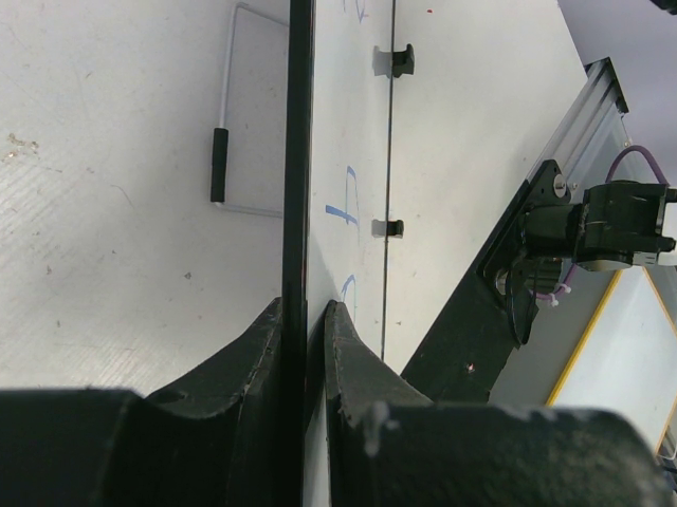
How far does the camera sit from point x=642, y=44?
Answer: I'd estimate 24.7 inches.
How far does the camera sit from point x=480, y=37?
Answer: I'd estimate 19.8 inches.
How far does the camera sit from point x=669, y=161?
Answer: I'd estimate 28.8 inches.
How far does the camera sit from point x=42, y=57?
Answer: I'd estimate 10.4 inches.
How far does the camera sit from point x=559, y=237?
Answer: I'd estimate 19.8 inches.
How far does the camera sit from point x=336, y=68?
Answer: I'd estimate 5.5 inches.
